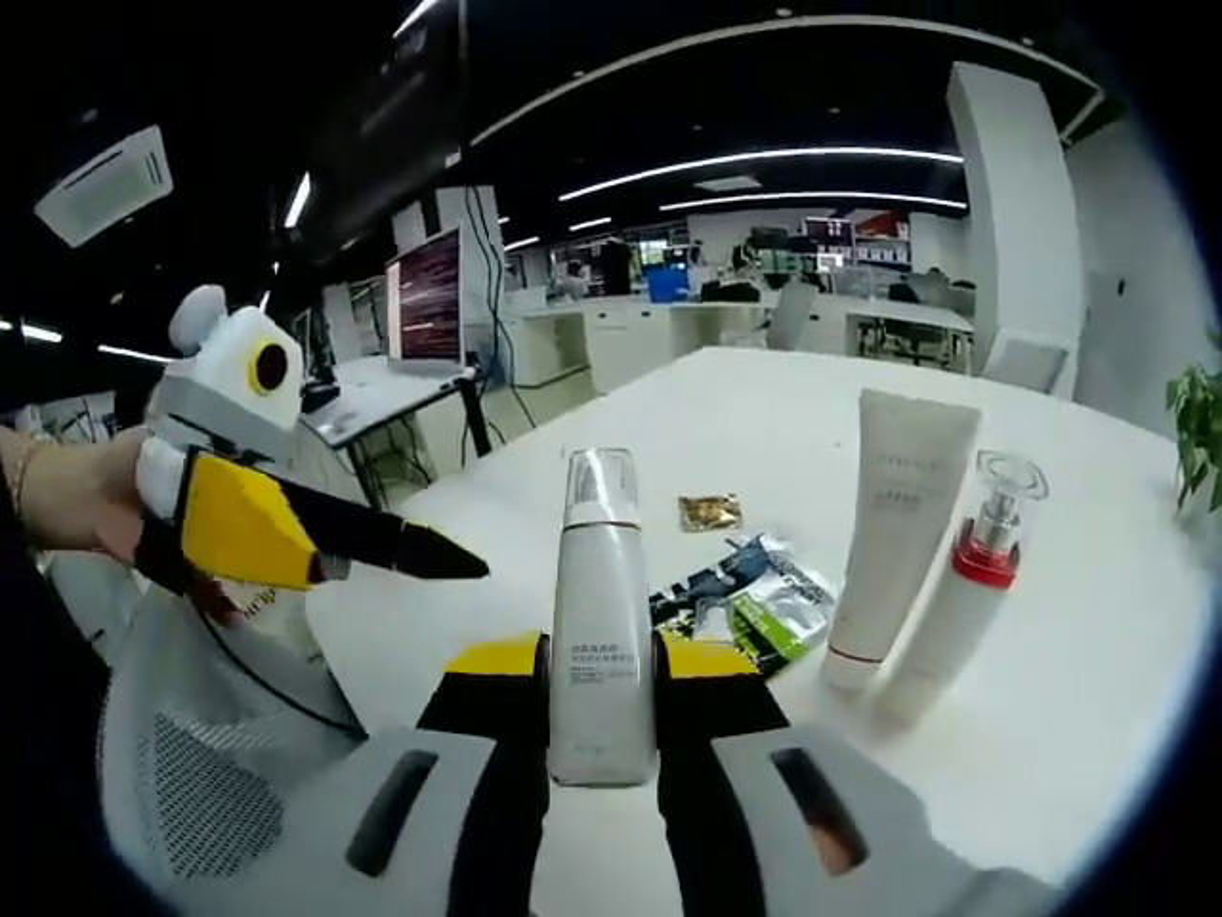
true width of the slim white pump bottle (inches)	1.1
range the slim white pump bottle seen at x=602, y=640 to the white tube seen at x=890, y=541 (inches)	5.9
